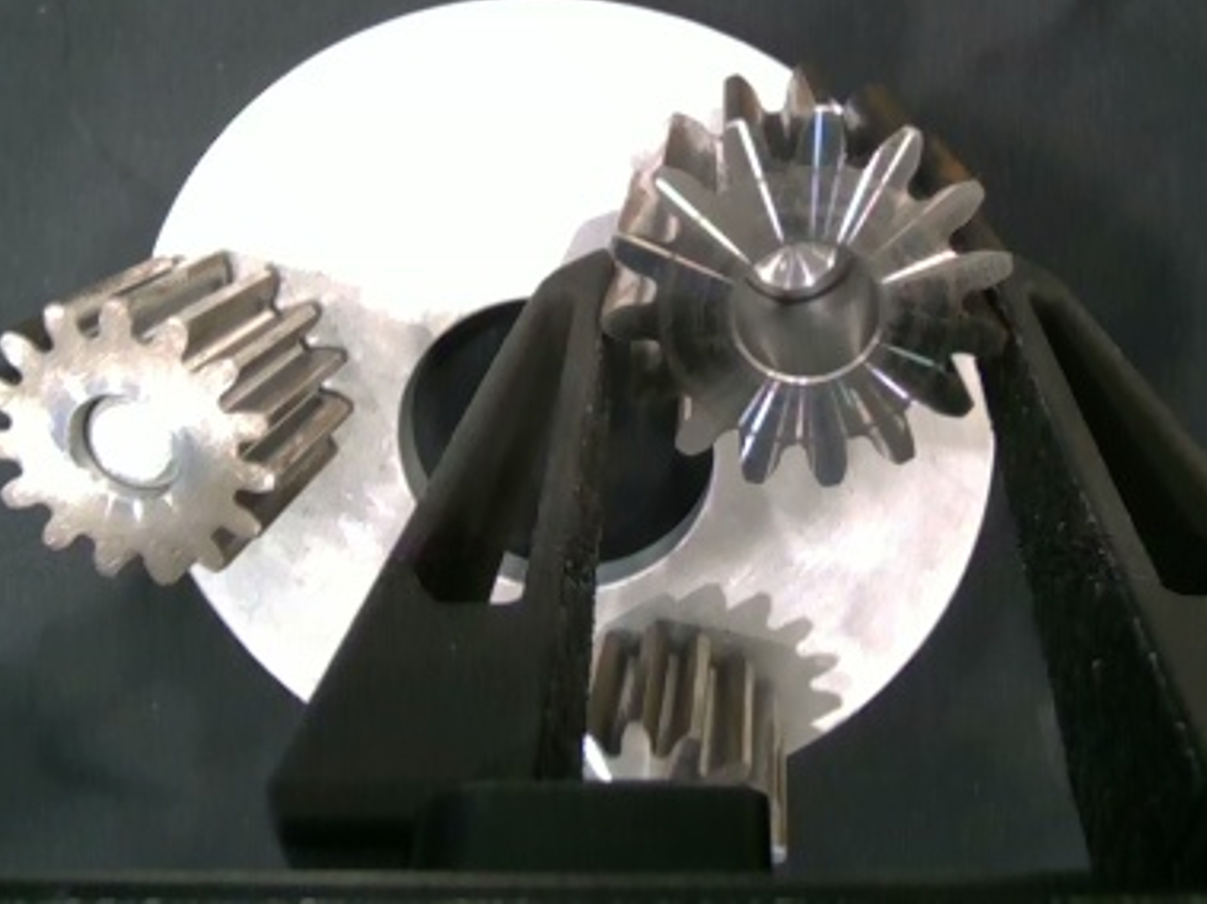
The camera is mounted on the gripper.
Width of the smaller gear located at (160, 396) please. 0.043 m
I need to know which of the smaller gear located at (160, 396) and the star-toothed gear located at (797, 284) is farther from the camera. The smaller gear
